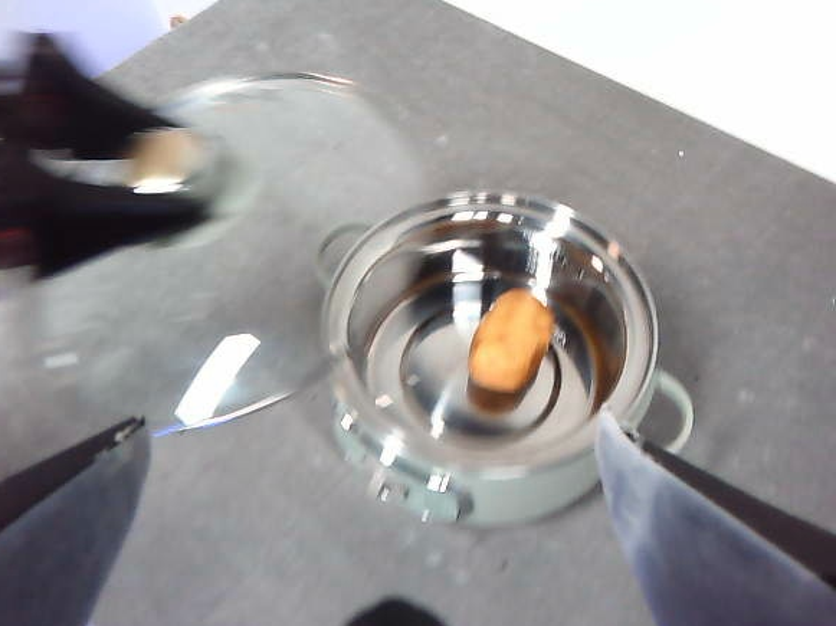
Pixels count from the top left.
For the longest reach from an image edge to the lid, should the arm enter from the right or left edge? right
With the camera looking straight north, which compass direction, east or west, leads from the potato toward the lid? west
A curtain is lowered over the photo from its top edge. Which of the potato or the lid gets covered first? the lid
